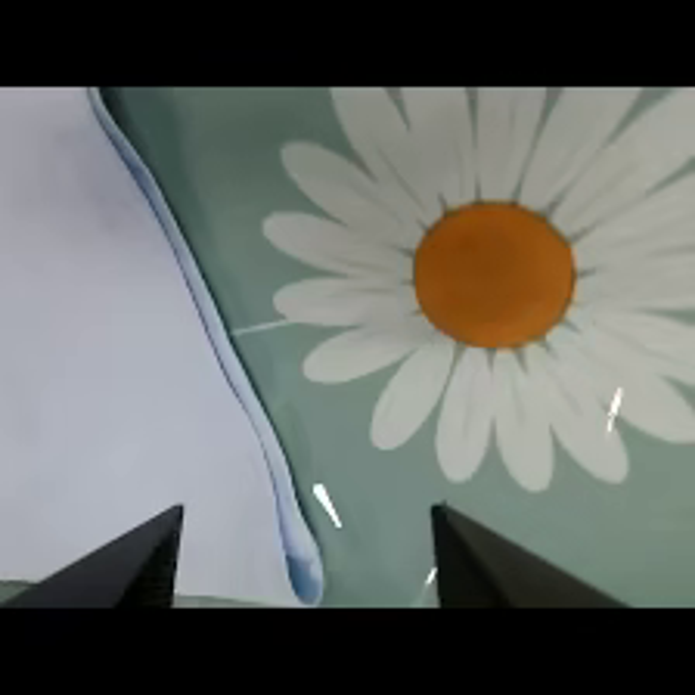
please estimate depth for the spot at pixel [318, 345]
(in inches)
8.6 in
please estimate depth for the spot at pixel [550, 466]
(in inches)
7.9 in
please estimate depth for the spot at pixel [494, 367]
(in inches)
7.6 in
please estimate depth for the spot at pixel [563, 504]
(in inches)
8.1 in
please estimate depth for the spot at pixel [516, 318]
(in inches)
7.5 in
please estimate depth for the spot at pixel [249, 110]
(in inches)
7.7 in
